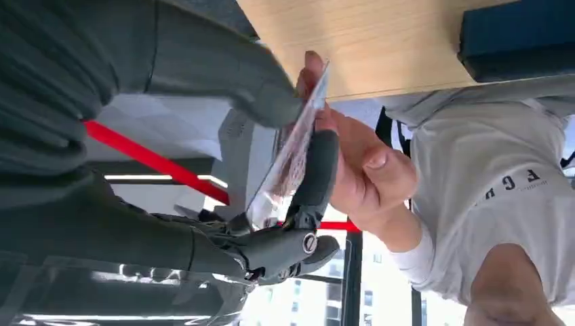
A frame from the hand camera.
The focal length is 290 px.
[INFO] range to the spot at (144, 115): 2.476 m
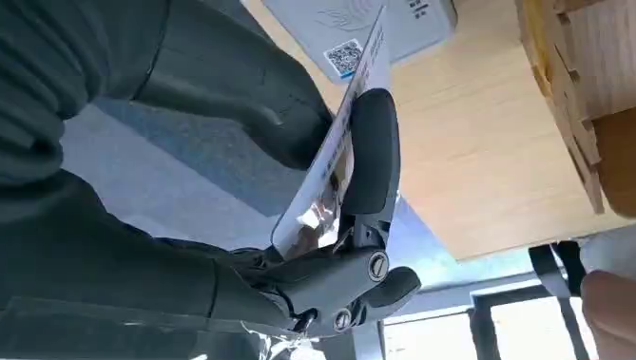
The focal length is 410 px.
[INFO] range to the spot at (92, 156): 1.677 m
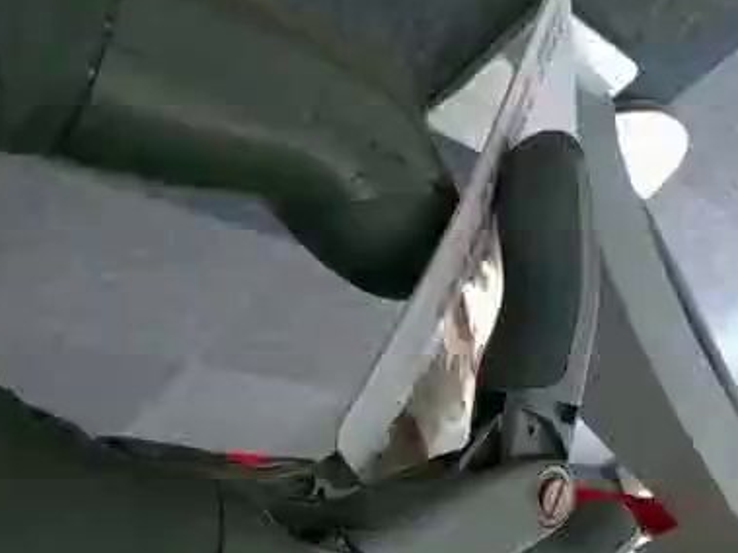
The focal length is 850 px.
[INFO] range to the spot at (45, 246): 1.684 m
